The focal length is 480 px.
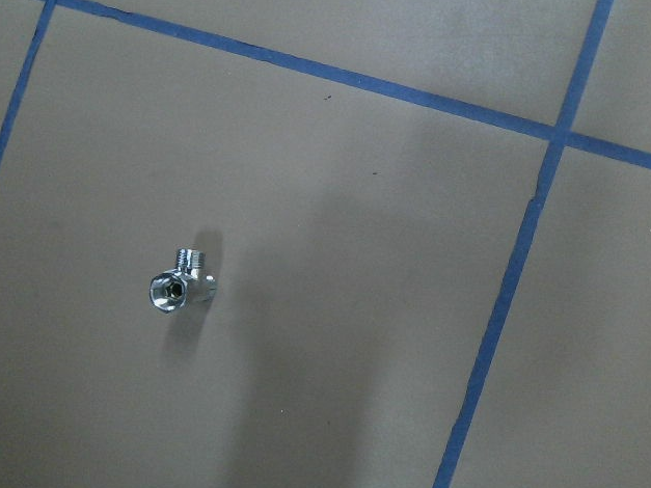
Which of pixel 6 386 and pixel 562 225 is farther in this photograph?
pixel 6 386

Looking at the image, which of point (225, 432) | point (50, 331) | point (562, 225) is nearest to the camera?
point (562, 225)

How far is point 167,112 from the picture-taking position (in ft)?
1.182

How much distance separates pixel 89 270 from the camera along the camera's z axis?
36.4 cm

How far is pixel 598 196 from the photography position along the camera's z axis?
0.315 meters

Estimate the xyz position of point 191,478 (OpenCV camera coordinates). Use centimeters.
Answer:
(-9.6, 16.8, 34.6)

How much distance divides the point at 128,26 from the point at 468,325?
0.336 m

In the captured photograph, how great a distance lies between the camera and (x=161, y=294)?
30.2 centimetres

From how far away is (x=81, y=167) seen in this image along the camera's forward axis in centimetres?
36.8

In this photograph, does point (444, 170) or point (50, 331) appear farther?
point (50, 331)

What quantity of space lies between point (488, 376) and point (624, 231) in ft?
0.425

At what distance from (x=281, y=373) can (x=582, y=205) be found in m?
0.233

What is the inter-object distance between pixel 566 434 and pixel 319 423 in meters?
0.162

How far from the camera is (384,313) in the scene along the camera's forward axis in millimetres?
331

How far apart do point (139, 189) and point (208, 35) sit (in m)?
0.126

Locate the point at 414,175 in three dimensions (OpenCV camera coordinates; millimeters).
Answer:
(62, -47, 333)

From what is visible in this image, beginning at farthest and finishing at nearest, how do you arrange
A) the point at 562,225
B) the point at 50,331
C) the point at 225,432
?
the point at 50,331 > the point at 225,432 > the point at 562,225

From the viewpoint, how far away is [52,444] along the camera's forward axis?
361 millimetres

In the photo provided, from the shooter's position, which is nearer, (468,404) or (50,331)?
(468,404)

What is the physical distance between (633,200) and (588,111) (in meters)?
0.066

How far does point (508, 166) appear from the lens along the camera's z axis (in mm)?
324

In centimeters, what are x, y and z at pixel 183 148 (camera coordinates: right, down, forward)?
(-10.6, -7.1, 35.7)

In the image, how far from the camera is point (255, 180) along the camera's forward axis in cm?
34.8
